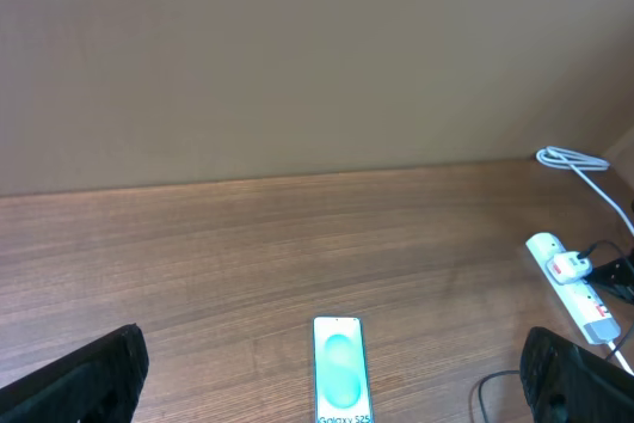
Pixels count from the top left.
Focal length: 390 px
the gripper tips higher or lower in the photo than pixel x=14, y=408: Higher.
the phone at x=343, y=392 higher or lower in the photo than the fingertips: Lower.
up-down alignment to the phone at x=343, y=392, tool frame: 35.4cm down.
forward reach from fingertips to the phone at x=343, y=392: 26.7cm.
